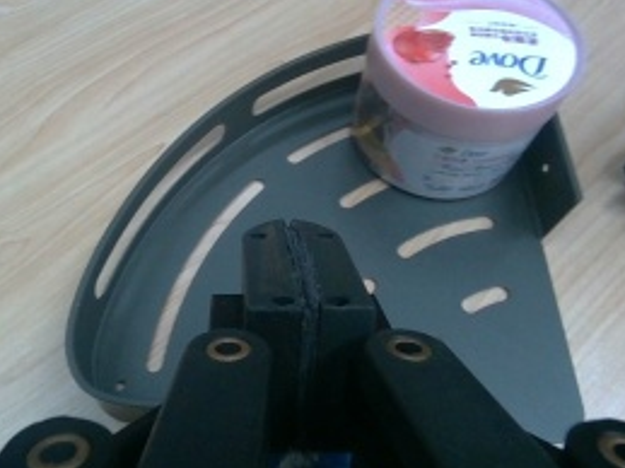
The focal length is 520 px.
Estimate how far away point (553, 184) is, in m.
0.257
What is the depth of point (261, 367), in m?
0.071
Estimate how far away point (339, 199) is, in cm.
28.2
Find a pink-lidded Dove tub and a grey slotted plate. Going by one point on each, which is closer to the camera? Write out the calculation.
Pink-lidded Dove tub: at (474, 61), depth ≈ 23.3 cm
Grey slotted plate: at (261, 167), depth ≈ 29.2 cm
Comparison: 23.3 < 29.2
Closer: pink-lidded Dove tub
